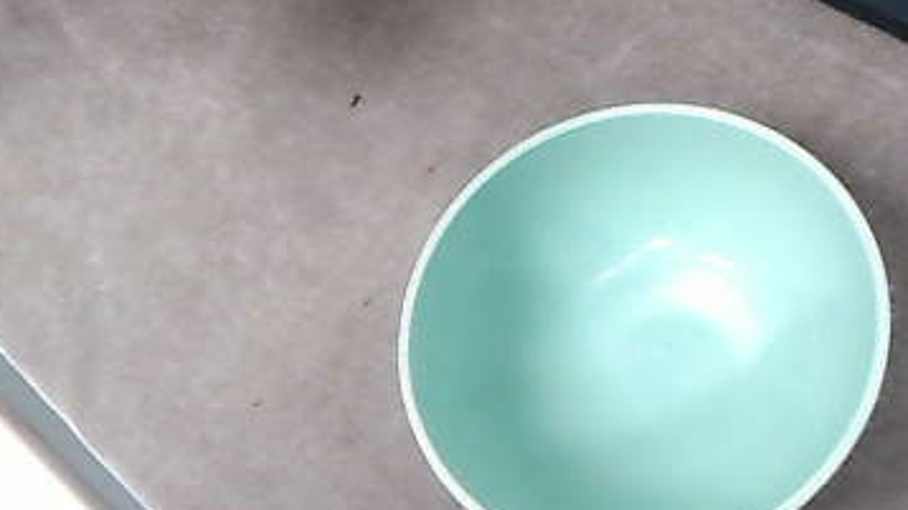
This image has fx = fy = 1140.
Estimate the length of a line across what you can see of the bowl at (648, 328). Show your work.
Actual size ≈ 12.2 cm
Opposite edges: (399, 338), (888, 338)
Size in the image = 888 - 399 = 489 px
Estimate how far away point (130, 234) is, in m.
0.421
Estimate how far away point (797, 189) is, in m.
0.289
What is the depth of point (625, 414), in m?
0.327
